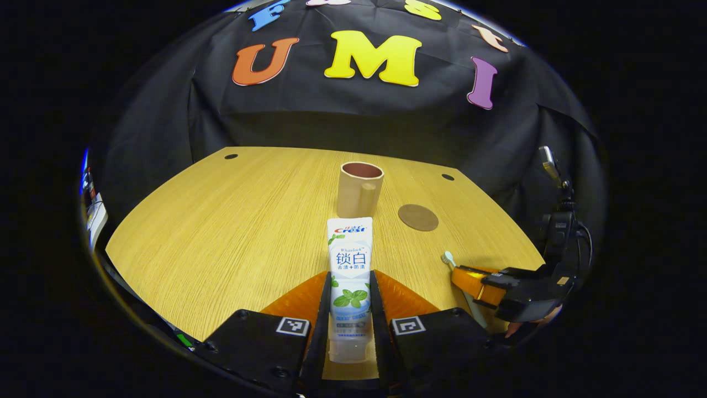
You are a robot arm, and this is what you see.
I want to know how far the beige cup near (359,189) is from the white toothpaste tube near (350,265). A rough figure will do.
That's roughly 161 mm.
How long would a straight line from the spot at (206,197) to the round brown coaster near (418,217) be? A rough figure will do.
About 486 mm apart.
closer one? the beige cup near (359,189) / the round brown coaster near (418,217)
The beige cup is nearer.
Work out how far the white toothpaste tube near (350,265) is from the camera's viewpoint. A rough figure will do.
Approximately 133 mm.
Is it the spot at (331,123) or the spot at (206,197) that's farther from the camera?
That would be the spot at (331,123).
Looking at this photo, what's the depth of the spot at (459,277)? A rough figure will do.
I'd estimate 197 mm.
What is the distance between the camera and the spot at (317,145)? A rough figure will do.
Roughly 643 mm.
